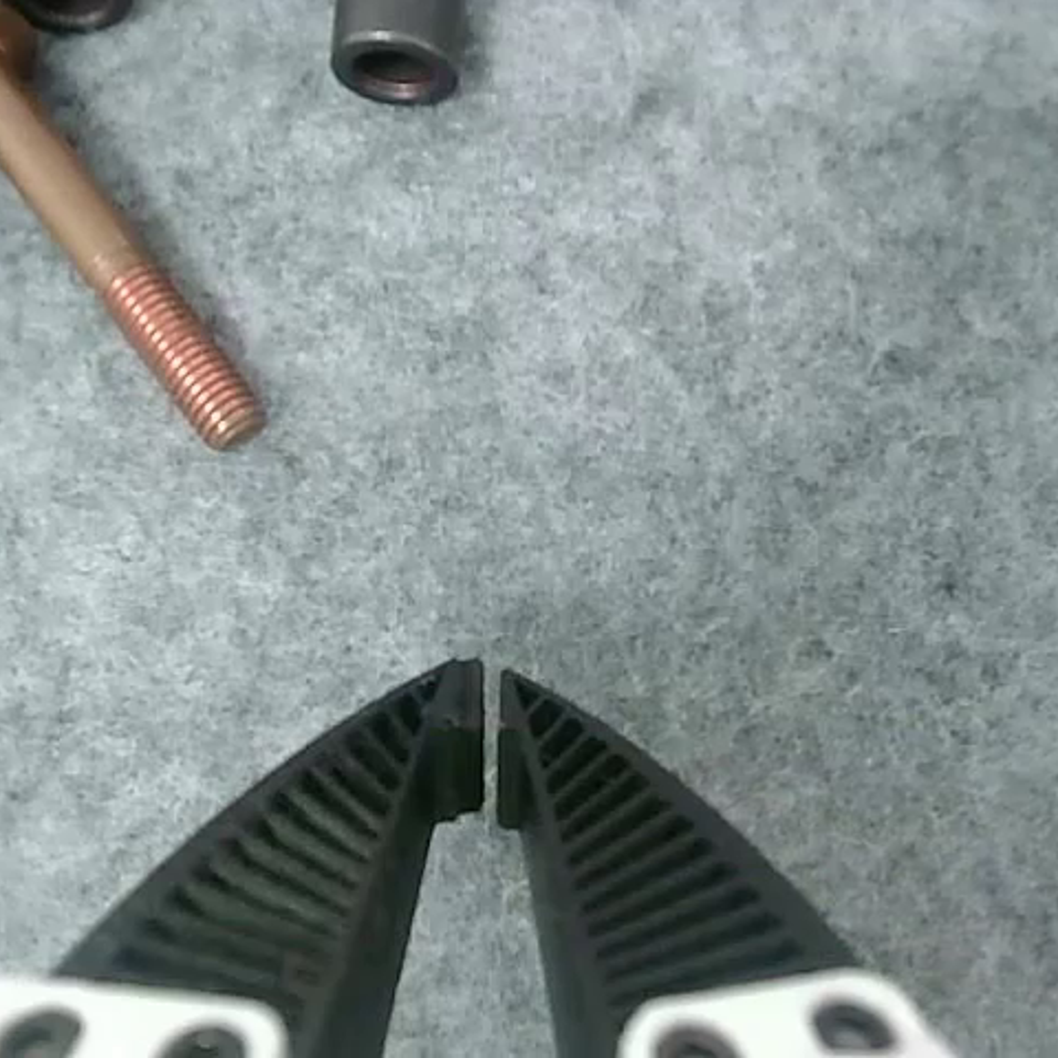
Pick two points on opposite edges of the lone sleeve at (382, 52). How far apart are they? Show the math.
Actual size: about 1.6 cm
Endpoints: (331, 52), (448, 52)
Apparent size = 448 - 331 = 117 px
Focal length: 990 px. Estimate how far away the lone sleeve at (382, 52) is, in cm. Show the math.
Distance from the camera = focal length * actual size / apparent size = 990 * 1.6 / 117 = 13.5 cm
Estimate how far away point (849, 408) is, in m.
0.14
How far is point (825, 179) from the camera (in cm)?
14.7
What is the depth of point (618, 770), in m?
0.11
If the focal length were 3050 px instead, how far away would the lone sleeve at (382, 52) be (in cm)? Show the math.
Distance from the camera = focal length * actual size / apparent size = 3050 * 1.6 / 117 = 41.7 cm
